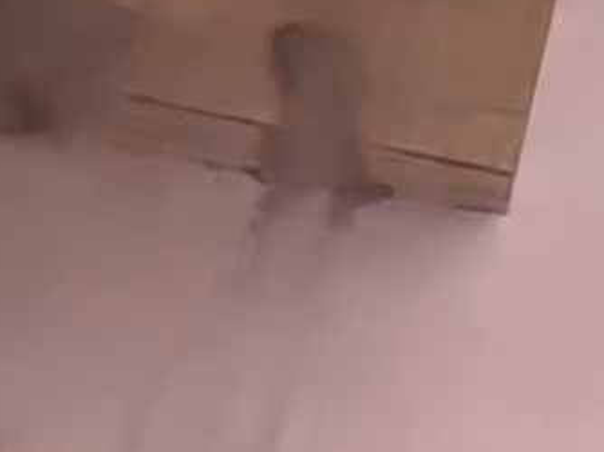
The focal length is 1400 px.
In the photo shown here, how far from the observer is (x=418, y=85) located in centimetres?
145.2

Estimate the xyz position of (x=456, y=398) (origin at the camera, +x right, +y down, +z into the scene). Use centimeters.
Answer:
(19.2, 21.5, 175.3)

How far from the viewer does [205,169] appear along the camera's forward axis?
1651mm

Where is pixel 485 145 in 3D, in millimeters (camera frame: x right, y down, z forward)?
(196, -86, 1517)

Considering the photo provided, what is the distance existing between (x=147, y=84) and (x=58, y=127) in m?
0.15

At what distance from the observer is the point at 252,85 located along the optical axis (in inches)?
59.97

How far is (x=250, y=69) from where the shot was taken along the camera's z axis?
1499 mm

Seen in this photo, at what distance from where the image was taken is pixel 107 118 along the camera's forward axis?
1.62 m

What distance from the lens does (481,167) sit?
1550mm

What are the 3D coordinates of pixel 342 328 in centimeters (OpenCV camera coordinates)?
(5.0, 12.7, 174.2)

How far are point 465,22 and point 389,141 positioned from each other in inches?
9.03

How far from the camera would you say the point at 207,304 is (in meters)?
1.74

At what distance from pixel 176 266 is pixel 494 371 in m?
0.41

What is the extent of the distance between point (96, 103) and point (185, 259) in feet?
0.77

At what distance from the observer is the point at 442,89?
57.06 inches

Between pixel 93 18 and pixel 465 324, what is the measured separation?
1.945 ft

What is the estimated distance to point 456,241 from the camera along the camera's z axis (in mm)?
1673
